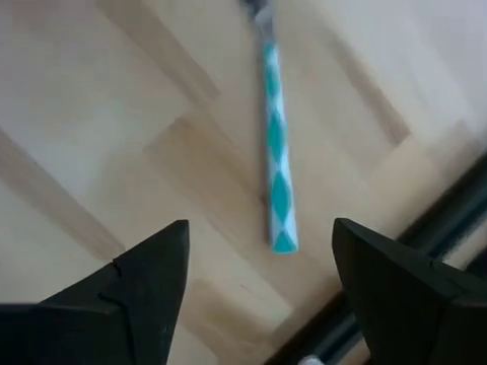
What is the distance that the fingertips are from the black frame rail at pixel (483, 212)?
18.2 cm
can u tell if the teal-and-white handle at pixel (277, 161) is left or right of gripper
right
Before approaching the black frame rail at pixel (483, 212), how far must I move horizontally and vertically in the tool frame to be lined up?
right: 14.9 cm, then down: 3.9 cm
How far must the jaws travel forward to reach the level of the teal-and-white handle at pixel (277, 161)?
9.1 cm
